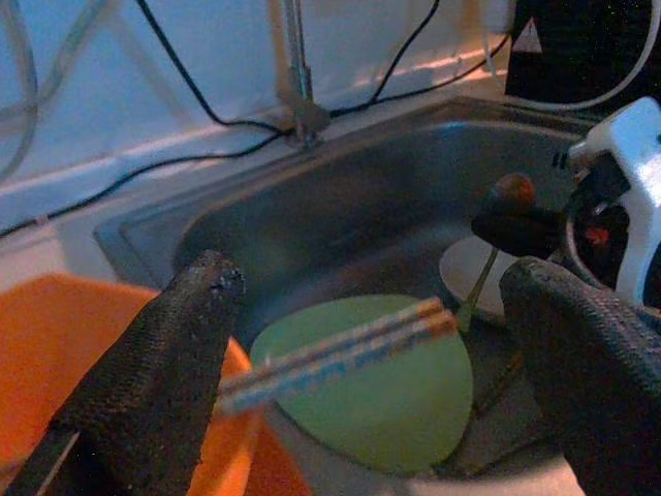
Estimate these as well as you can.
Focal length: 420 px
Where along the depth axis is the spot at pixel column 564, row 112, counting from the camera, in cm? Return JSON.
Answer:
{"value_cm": 54.3}
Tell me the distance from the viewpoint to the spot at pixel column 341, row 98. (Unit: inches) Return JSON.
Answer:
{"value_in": 22.9}
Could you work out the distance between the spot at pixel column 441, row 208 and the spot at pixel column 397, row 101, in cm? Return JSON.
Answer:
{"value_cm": 17.4}
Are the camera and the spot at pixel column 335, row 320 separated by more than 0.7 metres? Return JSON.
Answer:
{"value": false}
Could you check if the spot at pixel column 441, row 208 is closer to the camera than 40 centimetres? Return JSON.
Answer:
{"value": false}
